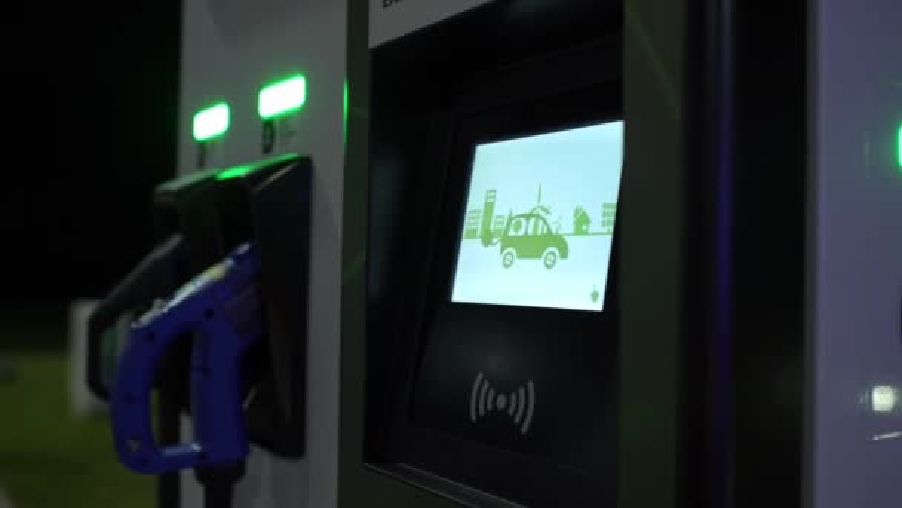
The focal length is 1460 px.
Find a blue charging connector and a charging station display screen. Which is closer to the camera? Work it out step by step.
Blue charging connector: at (211, 369), depth ≈ 128.8 cm
Charging station display screen: at (542, 220), depth ≈ 103.6 cm
Comparison: 103.6 < 128.8
Closer: charging station display screen
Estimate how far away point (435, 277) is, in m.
1.161
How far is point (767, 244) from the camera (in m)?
0.853
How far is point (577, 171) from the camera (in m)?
1.016
